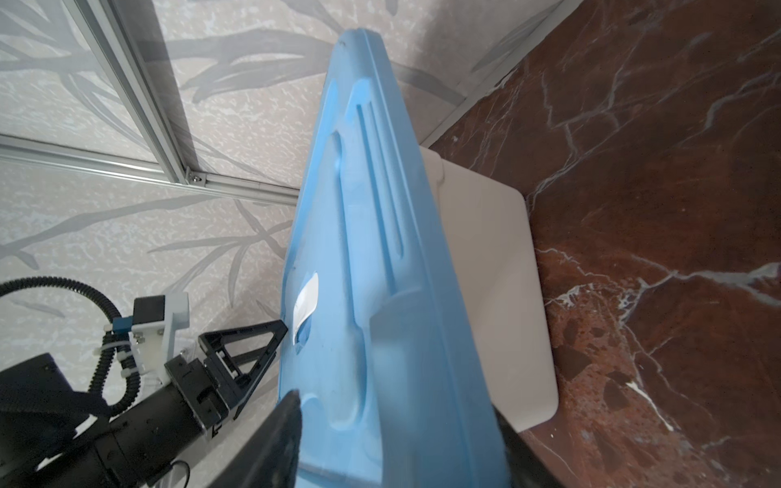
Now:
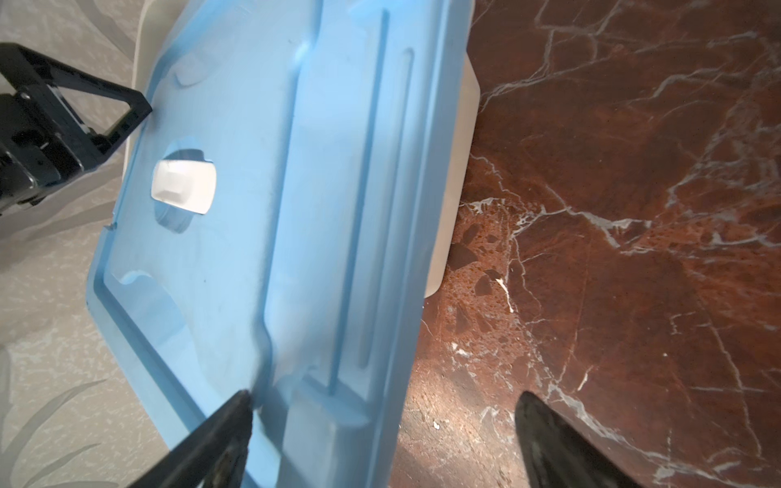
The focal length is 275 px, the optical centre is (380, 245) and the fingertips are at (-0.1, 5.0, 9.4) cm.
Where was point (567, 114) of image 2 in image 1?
[617, 180]
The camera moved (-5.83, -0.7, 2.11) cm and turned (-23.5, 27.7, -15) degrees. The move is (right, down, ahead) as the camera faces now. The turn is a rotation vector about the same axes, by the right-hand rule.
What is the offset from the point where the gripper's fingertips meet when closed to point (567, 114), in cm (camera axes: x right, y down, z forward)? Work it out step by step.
Match in image 1: (617, 180)
Lens distortion: small
Without the rotation = (617, 180) rotated by (23.5, -27.7, 15) degrees = (480, 121)
Parallax in x = 480 - 567 = -87 px
Pixels from centre = 480 - 380 = 100 px
Depth = (focal length * move right - pixels from centre * move ahead) / parallax = (275 * (-5.83) - 100 * 2.11) / (-87) = (-1603.25 - 211) / (-87) = -1814.25 / (-87) = 20.9 cm
Right of the camera ~ 14.3 cm
Down from the camera ~ -9.3 cm
From the fingertips = (right, down, depth) - fingertips = (14.3, -9.3, 20.9) - (-0.1, 5.0, 9.4) = (14.4, -14.3, 11.5) cm
Between the fingers? no
